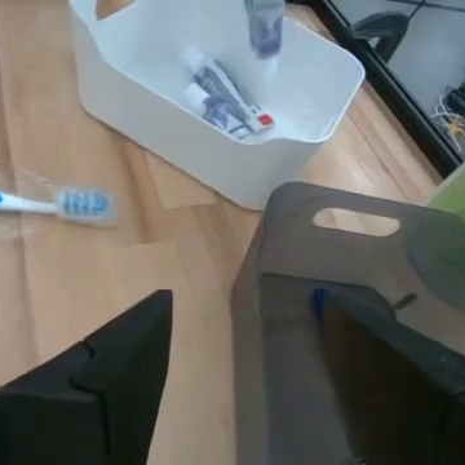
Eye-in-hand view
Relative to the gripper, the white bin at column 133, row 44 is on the left.
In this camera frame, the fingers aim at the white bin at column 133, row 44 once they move up.
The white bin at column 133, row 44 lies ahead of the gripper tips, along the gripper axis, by 30.0 cm.
